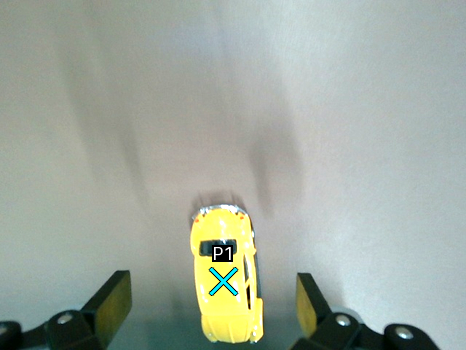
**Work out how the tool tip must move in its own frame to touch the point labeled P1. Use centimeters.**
0.4 cm right; 1.2 cm down; 1.9 cm forward

